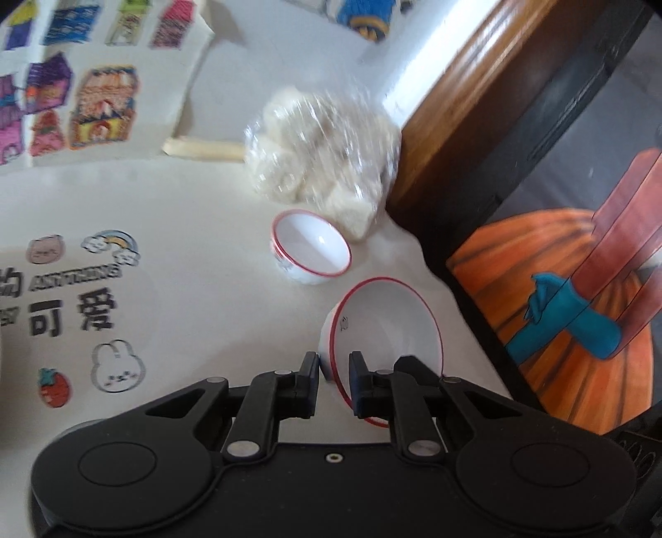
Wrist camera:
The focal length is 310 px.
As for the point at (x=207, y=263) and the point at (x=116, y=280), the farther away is the point at (x=207, y=263).
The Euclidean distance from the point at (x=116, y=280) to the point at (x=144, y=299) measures 0.032 meters.
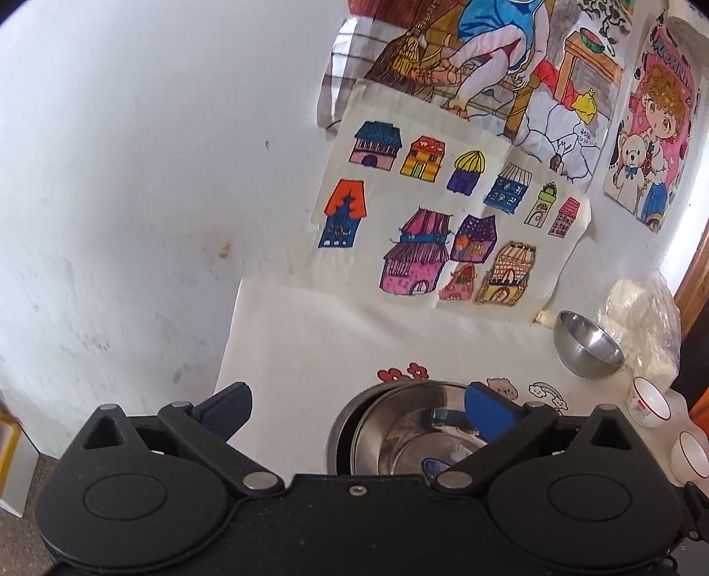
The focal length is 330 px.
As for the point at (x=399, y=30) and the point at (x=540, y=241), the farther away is the point at (x=540, y=241).
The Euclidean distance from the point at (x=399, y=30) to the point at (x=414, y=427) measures 0.350 meters.
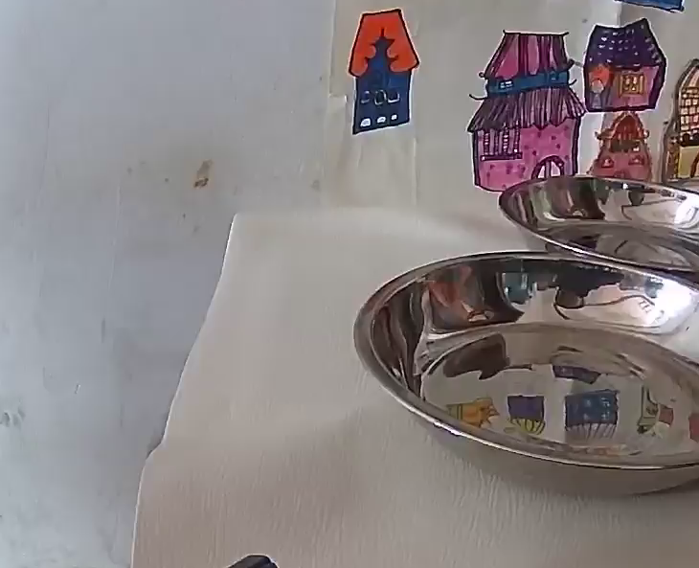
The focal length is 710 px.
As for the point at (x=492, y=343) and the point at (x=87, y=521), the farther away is the point at (x=87, y=521).
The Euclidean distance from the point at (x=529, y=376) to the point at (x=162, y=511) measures 0.144 meters.
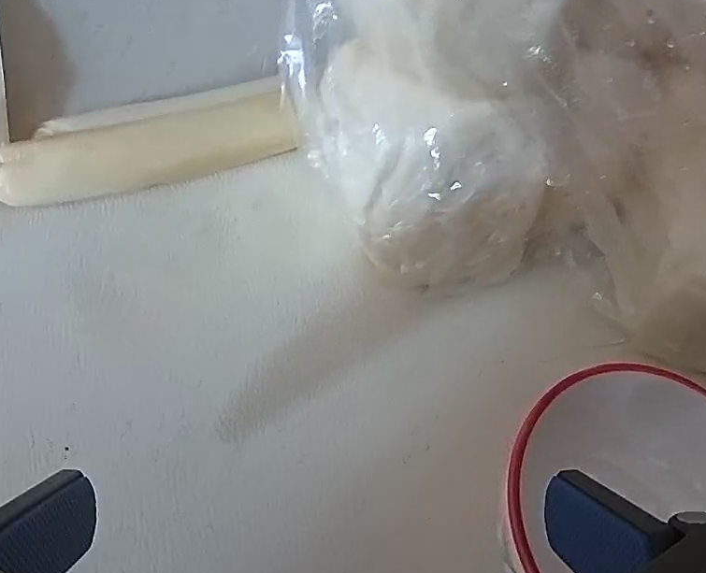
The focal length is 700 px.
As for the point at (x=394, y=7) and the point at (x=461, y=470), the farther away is the point at (x=461, y=470).
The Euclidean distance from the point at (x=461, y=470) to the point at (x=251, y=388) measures 0.067 meters.
